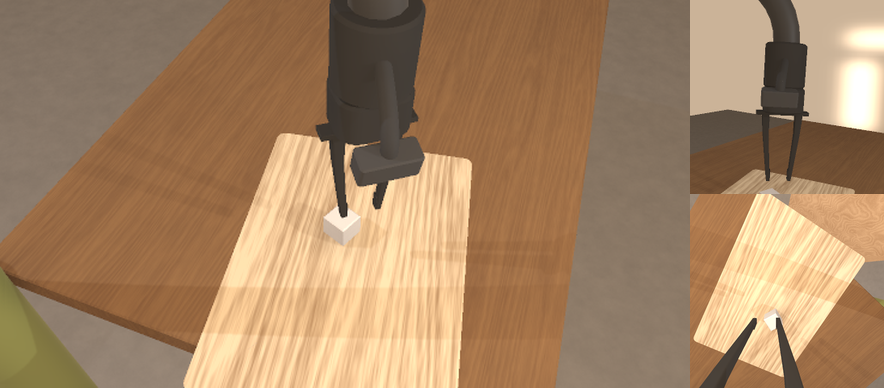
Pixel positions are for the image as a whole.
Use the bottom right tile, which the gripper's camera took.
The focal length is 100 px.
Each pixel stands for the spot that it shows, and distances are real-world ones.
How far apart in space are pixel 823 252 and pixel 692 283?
29.1 cm

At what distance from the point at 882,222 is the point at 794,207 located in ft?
1.68

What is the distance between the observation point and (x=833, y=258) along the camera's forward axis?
221 mm

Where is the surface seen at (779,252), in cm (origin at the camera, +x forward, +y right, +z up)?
(20.1, -1.7, 8.2)

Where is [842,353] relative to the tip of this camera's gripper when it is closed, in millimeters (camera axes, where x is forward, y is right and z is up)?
(123, 180, -121)

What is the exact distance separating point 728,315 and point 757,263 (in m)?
0.14

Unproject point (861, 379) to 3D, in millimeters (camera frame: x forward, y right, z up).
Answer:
(307, 214, -258)

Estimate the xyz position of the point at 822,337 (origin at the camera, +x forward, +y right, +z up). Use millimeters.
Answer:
(259, 87, -120)

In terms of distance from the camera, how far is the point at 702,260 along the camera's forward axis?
181 millimetres

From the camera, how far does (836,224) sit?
579 mm

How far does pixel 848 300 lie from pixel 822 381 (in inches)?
9.66

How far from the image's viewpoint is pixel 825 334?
258 mm

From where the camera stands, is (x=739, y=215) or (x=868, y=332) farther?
(x=868, y=332)

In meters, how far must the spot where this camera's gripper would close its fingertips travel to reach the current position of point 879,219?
0.59

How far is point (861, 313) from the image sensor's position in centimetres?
25.9

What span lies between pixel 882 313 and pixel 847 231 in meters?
0.51

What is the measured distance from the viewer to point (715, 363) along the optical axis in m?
0.23

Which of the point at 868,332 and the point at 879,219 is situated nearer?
the point at 868,332

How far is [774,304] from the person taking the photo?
223mm

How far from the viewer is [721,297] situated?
20.1 cm

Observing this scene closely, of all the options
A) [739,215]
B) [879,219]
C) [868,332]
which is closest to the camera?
[739,215]

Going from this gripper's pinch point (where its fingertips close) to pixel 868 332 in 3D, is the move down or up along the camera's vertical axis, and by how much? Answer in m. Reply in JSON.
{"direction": "down", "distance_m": 0.060}

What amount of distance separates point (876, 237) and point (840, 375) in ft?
1.97

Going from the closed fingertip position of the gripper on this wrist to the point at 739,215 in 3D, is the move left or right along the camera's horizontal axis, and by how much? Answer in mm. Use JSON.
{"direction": "left", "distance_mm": 58}

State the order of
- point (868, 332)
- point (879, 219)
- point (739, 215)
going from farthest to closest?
point (879, 219) > point (868, 332) > point (739, 215)

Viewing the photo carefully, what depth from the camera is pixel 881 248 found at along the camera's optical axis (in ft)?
1.78
